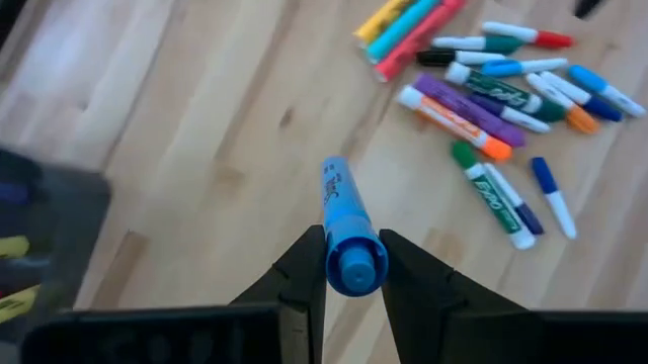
Report the depth value at the light-blue capped marker pen at (346, 235). I need it in centimetres.
9.3
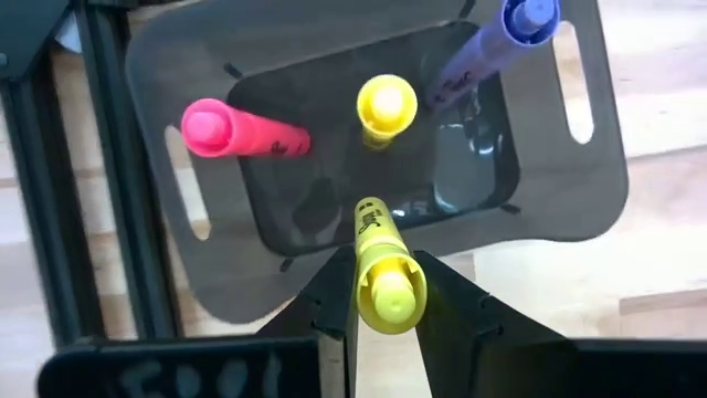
Report the depth value at the dark bin at (552, 166). I need it in centimetres.
23.1
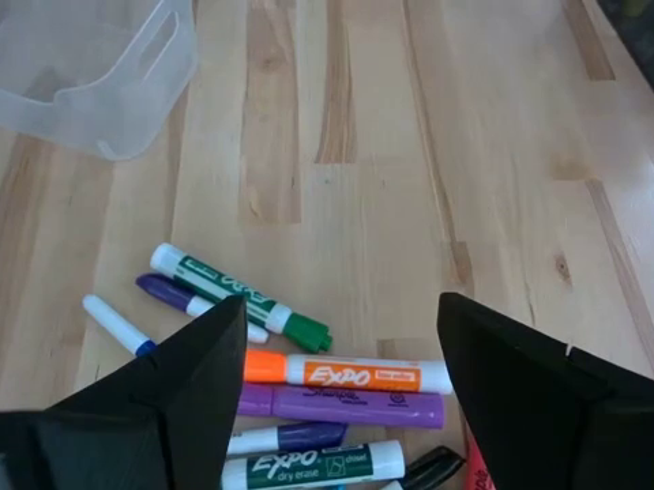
Report the depth value at the orange marker at (346, 373). I need it in centimetres.
24.4
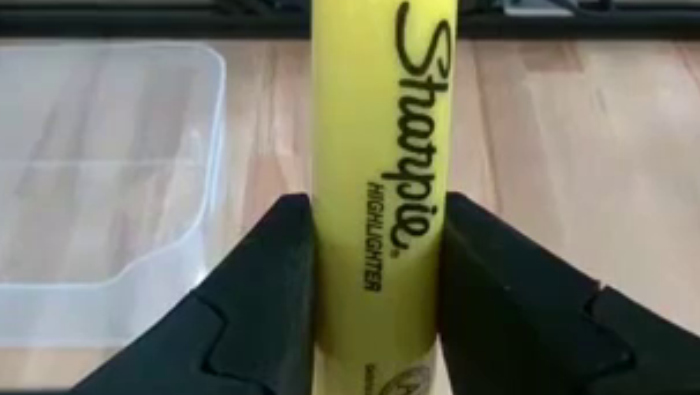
Report the depth value at the yellow marker at (382, 135). I need it in centimetres.
8.6
